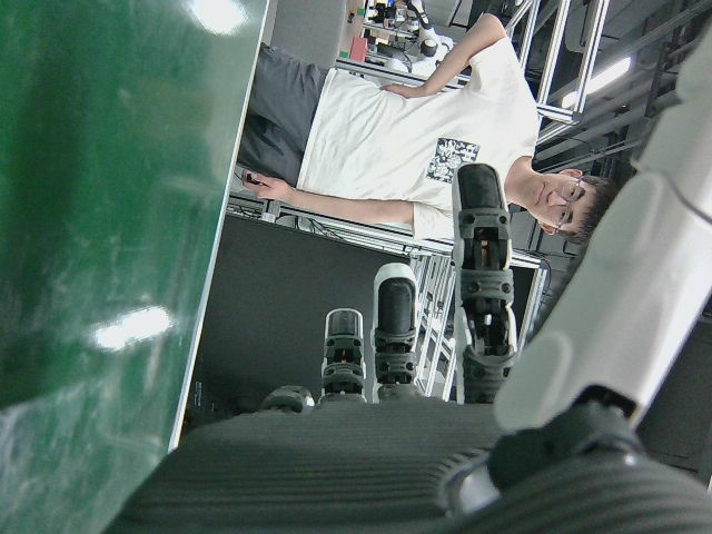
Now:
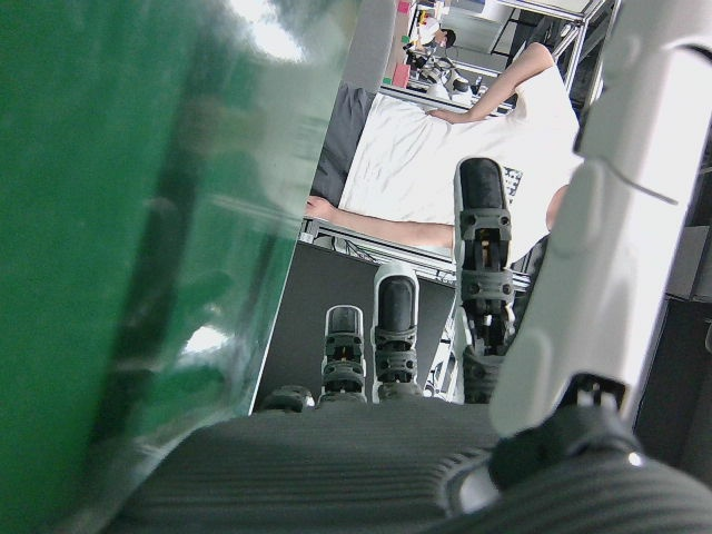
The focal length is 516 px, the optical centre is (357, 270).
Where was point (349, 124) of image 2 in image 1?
[303, 101]
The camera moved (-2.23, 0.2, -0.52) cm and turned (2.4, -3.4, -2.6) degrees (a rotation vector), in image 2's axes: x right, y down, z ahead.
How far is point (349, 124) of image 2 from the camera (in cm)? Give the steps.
In image 1: (303, 101)
Lens distortion: small
Corrected for the turn = (303, 101) rotated by (-2.4, 3.4, 2.6) degrees = (341, 124)
Parallax in x = 341 − 349 = -8 px, too small to triangulate
Depth ≈ 142.2 cm
